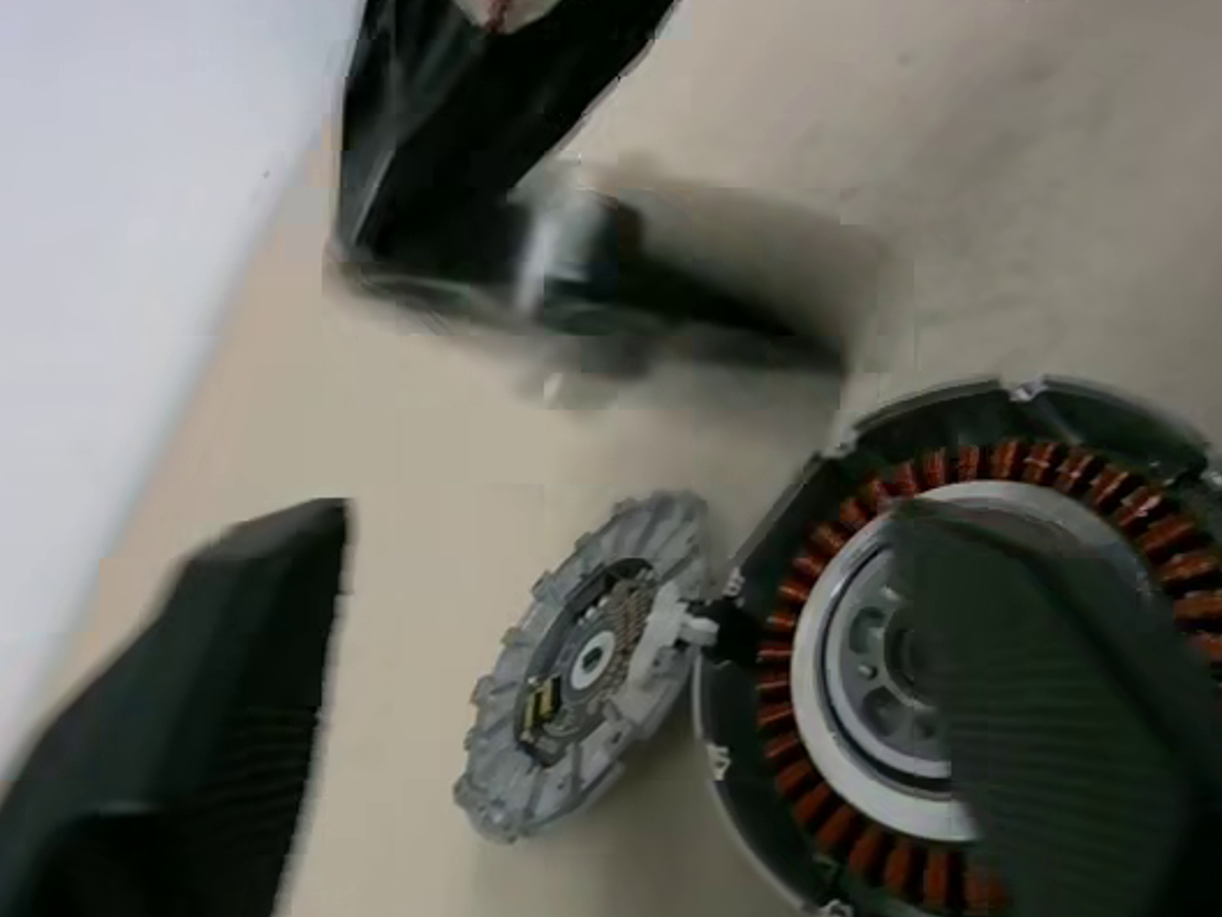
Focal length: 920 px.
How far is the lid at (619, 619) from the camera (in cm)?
19.2
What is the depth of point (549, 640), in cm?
22.1
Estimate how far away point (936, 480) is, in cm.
15.6
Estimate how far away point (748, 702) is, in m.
0.165
